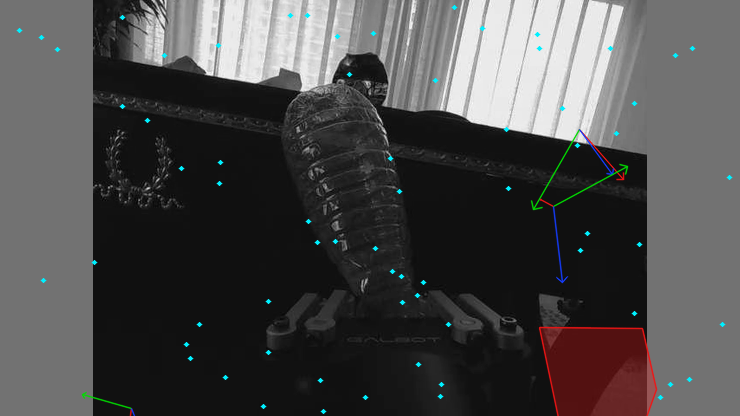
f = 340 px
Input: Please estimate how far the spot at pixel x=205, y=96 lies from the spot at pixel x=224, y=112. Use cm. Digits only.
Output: 2.2
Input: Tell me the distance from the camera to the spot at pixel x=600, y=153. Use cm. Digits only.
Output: 31.7
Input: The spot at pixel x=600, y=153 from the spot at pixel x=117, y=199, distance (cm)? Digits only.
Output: 47.6
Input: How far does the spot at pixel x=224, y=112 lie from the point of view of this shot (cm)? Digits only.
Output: 32.0
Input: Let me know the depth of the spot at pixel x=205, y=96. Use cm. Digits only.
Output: 31.8
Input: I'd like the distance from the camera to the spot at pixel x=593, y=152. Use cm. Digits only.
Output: 31.7
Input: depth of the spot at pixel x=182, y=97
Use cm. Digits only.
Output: 31.8
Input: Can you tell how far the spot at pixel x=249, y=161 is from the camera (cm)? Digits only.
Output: 33.2
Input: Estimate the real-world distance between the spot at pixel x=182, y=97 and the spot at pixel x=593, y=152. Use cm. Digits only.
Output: 39.3
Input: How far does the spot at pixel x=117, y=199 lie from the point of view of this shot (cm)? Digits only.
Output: 33.9
